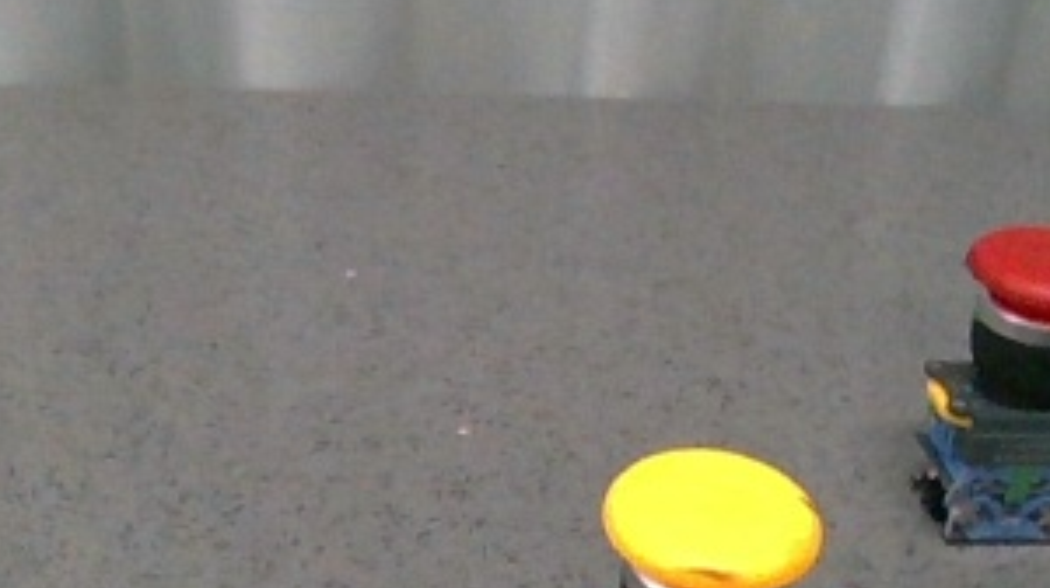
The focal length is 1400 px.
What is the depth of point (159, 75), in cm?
69.6
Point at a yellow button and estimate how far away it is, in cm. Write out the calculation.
Position in the image: (712, 523)
Edges: (607, 526), (820, 526)
Span in pixels = 820 − 607 = 213 px
Real span ≈ 3.8 cm
Depth = focal length × real span / span in pixels = 1400 × 3.8 / 213 = 25.0 cm
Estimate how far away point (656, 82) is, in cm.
65.9
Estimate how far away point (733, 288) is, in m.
0.489
